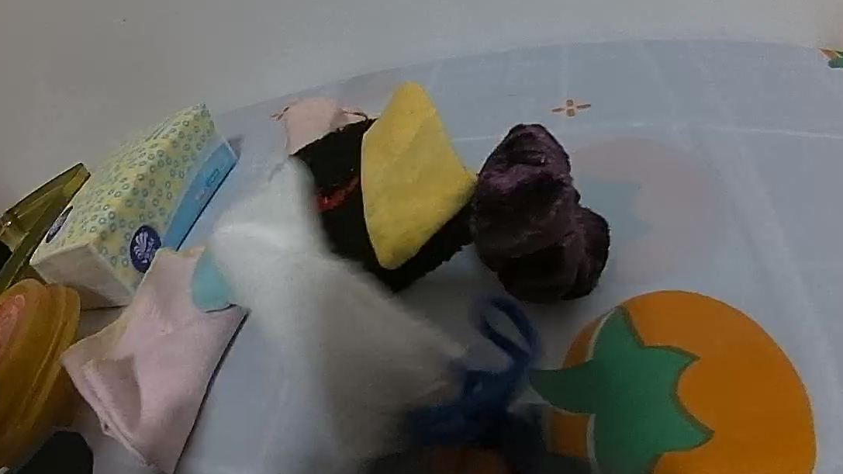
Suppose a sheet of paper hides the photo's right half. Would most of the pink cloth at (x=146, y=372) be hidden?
No
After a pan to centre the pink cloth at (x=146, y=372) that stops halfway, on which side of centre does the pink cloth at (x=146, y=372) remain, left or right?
Left
